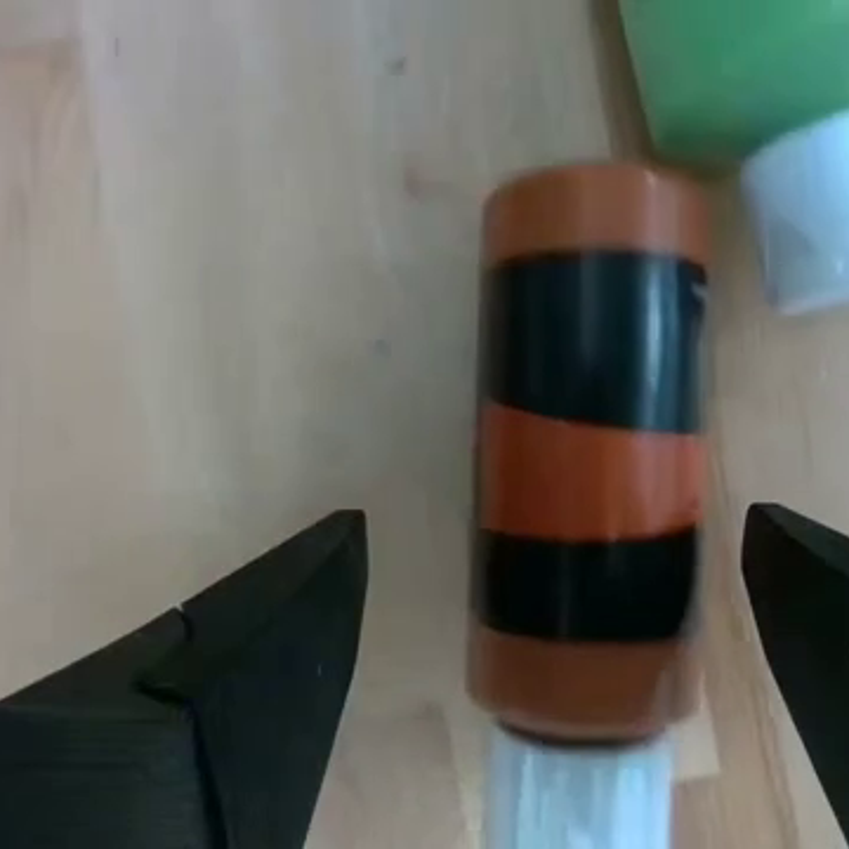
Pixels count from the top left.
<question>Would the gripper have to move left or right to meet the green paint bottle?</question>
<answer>It's right for the green paint bottle.</answer>
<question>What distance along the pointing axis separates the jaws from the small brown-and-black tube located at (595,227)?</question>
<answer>0.4 inches from the fingertips.</answer>
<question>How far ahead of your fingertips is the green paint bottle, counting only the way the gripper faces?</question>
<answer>Close to 0.4 inches.</answer>
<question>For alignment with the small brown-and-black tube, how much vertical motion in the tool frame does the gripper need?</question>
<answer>Approximately 1.7 inches up.</answer>
